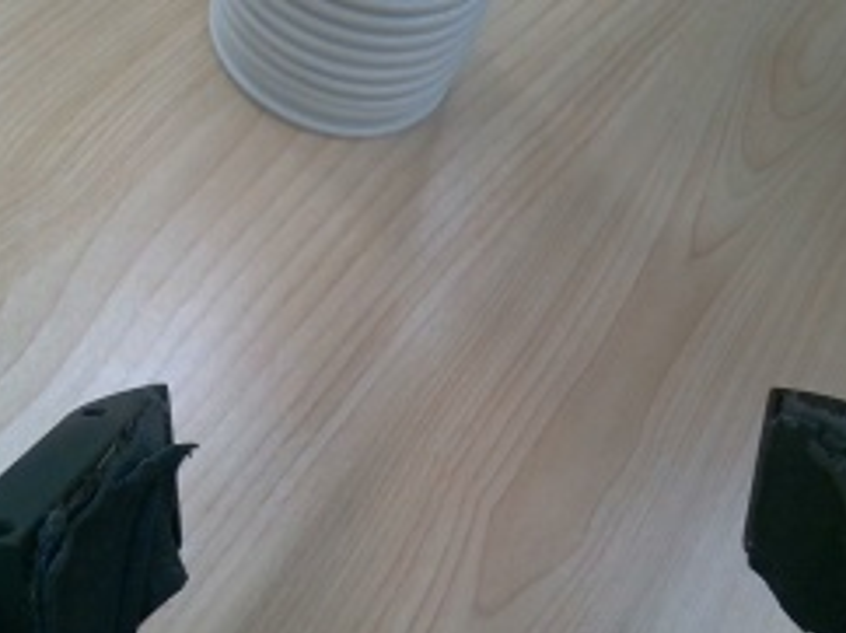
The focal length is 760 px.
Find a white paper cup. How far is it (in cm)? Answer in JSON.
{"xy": [344, 64], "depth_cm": 18.7}
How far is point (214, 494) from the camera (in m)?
0.167
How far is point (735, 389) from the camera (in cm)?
21.1
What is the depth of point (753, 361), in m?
0.216
